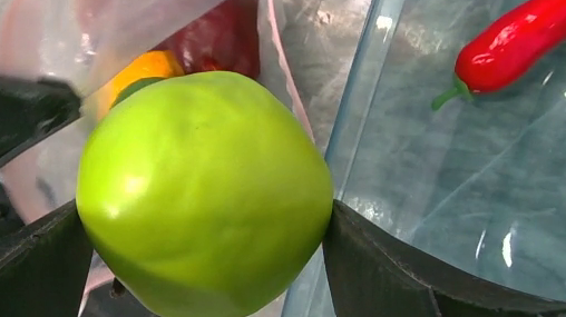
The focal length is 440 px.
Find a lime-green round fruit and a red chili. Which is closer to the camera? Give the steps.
Lime-green round fruit: at (205, 195), depth ≈ 11.0 cm
Red chili: at (501, 53), depth ≈ 21.7 cm
Compare the depths: 11.0 < 21.7
Closer: lime-green round fruit
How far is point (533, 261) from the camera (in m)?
0.240
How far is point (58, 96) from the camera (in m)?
0.175
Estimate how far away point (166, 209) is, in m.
0.109
